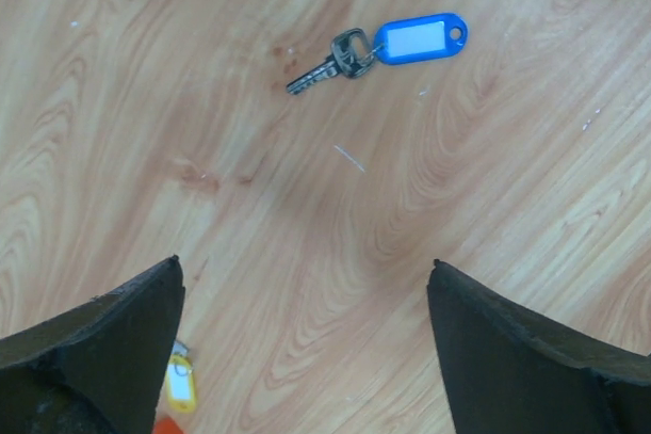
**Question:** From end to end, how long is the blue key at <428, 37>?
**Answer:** 48 millimetres

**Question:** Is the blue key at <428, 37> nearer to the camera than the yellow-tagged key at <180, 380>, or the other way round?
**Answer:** the blue key

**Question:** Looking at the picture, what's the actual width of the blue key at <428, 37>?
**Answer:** 22 millimetres

